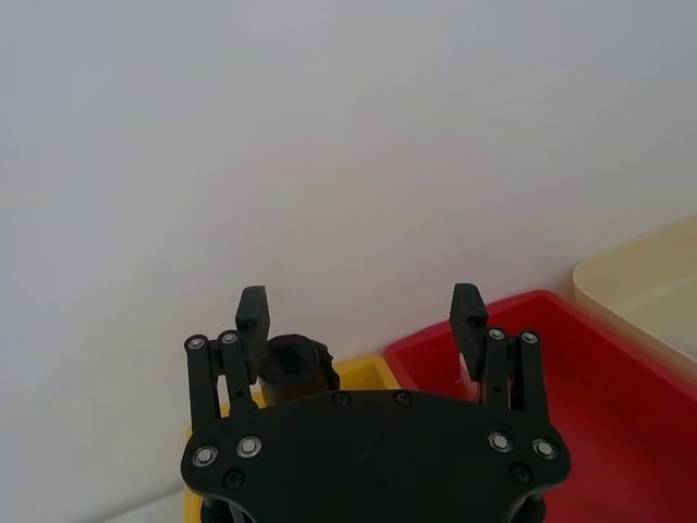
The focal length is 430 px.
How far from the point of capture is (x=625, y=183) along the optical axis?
1.434 feet

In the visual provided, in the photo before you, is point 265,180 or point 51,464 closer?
point 265,180

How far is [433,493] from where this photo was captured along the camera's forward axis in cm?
9.6

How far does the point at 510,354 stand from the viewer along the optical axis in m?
0.147

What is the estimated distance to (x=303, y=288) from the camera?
1.129 feet

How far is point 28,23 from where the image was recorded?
23.0 centimetres

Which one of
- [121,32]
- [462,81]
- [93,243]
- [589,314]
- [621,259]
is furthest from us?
[621,259]

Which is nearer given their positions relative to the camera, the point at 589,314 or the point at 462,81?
the point at 462,81

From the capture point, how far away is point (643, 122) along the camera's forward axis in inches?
16.41

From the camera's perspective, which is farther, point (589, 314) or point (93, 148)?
point (589, 314)

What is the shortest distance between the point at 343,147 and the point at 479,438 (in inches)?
9.73

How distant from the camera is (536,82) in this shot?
13.95 inches

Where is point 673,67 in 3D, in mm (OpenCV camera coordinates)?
(309, -186, 402)

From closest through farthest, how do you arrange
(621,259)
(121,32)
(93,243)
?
(121,32)
(93,243)
(621,259)

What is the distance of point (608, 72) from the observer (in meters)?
0.378

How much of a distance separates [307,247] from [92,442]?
242mm

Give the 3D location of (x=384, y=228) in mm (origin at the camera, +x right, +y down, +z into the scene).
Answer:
(31, -29, 352)

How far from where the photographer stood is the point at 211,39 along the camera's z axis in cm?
26.3

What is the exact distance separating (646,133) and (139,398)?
1.741ft

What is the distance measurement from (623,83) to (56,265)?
1.608ft

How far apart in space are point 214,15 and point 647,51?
37.7 cm

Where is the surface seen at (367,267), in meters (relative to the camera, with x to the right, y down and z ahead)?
(0.017, 0.003, 0.358)

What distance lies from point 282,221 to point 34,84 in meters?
0.166
